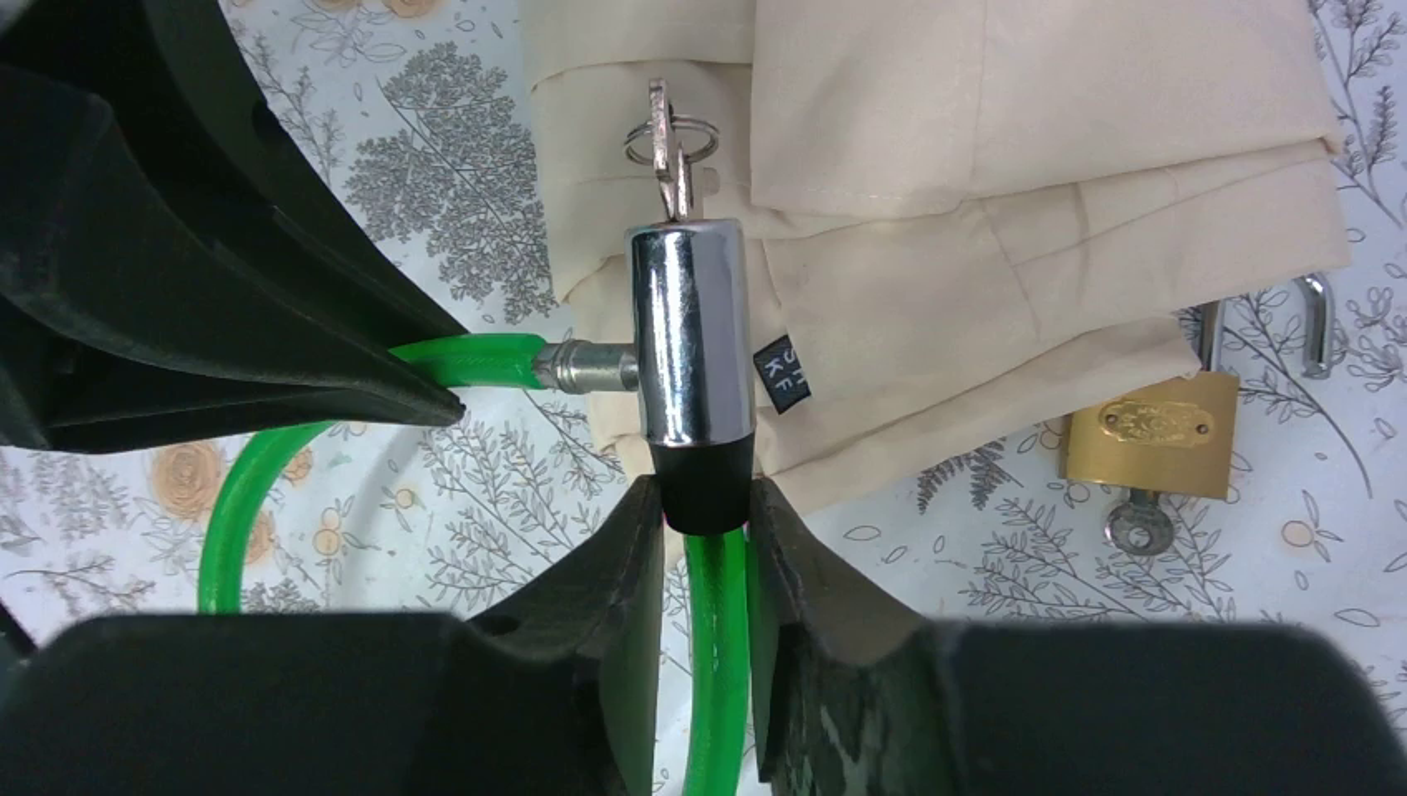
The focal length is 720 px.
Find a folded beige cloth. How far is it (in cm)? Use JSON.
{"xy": [1027, 199], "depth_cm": 21.1}
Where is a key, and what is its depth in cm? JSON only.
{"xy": [662, 136], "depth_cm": 13.3}
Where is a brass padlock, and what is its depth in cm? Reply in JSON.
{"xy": [1150, 435], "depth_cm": 22.1}
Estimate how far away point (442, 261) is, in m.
0.299
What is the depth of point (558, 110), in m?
0.232
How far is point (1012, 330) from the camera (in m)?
0.207
